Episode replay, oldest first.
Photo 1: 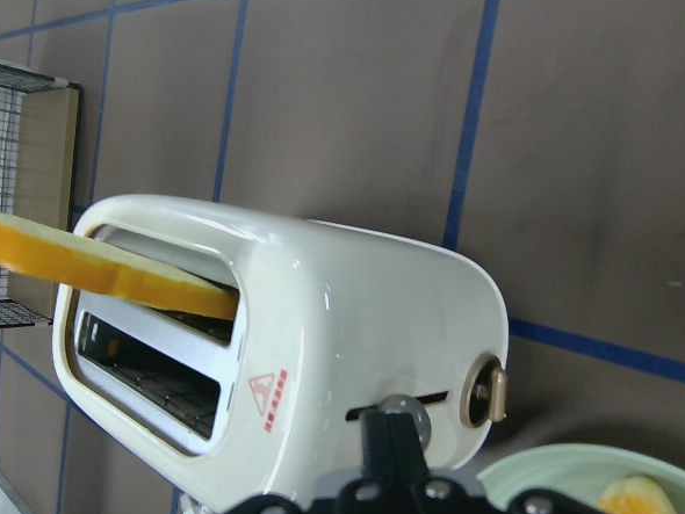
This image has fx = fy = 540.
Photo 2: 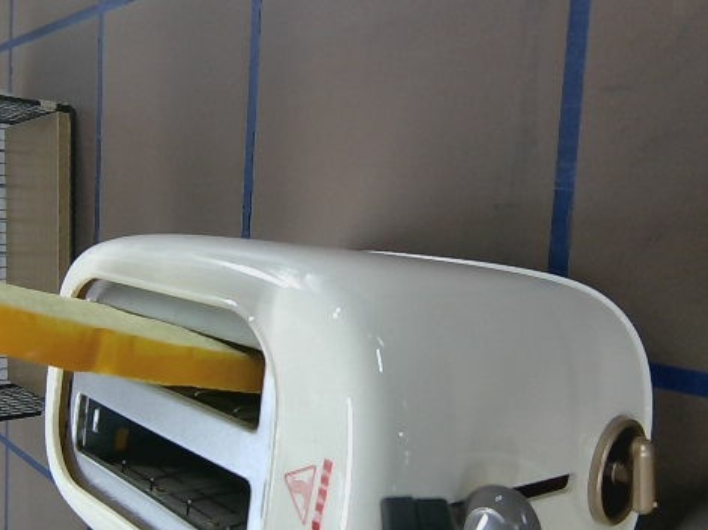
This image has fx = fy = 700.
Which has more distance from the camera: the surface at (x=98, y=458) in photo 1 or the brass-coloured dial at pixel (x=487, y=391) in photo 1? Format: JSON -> {"value": "surface at (x=98, y=458) in photo 1"}
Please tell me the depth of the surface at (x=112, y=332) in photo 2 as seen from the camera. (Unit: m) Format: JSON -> {"value_m": 0.206}
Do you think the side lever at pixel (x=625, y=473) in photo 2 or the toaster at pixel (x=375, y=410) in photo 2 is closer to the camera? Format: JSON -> {"value": "toaster"}
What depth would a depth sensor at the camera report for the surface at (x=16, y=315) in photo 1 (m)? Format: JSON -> {"value_m": 0.708}
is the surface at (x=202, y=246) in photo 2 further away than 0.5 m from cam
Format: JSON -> {"value": false}
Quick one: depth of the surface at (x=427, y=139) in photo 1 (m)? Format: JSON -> {"value_m": 0.357}
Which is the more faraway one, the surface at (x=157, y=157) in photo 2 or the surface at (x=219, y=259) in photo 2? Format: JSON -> {"value": "surface at (x=157, y=157) in photo 2"}
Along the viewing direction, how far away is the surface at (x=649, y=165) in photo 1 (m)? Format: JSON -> {"value_m": 0.273}
